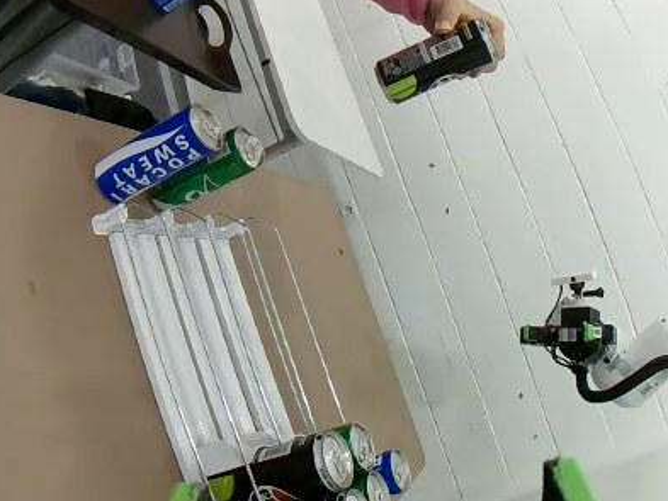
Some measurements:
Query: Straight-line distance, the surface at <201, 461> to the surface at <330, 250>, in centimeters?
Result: 58.3 cm.
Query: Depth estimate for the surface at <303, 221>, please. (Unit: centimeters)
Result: 104.5 cm.
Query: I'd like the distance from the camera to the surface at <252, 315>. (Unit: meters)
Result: 0.784 m.
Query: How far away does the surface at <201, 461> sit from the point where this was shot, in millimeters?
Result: 571 mm.
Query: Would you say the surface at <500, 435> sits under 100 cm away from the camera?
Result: No.
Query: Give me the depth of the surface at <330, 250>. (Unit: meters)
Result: 1.103 m.
